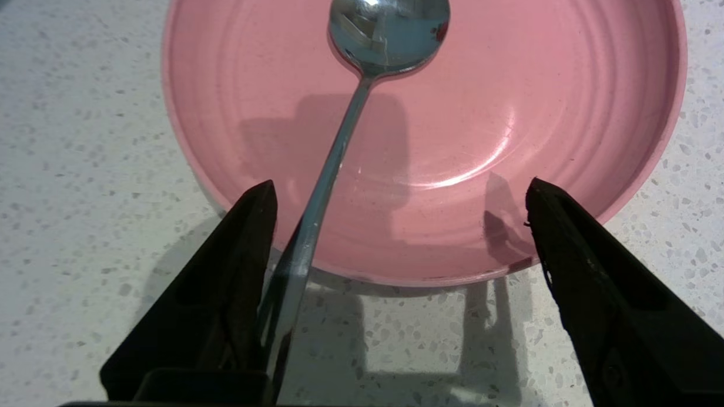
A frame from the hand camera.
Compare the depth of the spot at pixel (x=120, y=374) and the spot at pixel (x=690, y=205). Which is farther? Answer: The spot at pixel (x=690, y=205).
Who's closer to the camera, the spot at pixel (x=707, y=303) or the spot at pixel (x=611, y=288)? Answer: The spot at pixel (x=611, y=288).
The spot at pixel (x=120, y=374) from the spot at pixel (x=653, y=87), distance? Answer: Around 17.6 centimeters.
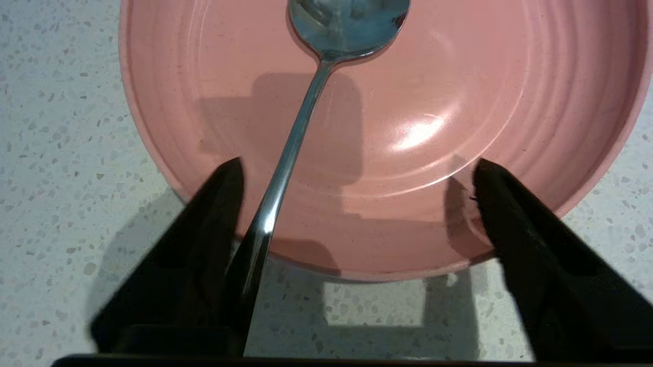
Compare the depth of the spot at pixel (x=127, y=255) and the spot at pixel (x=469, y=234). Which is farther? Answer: The spot at pixel (x=127, y=255).
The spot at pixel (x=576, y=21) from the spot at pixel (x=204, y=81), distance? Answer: Around 14.3 centimeters.
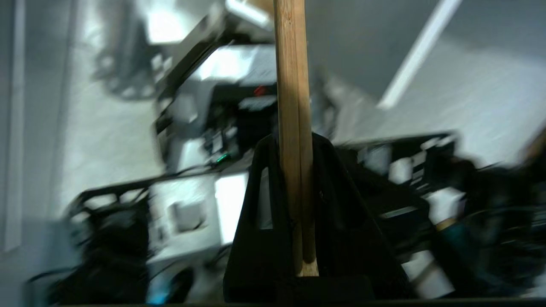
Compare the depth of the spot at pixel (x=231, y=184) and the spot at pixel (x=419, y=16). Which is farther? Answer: The spot at pixel (x=231, y=184).
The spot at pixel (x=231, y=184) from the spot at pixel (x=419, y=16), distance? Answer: Around 35.7 centimeters.
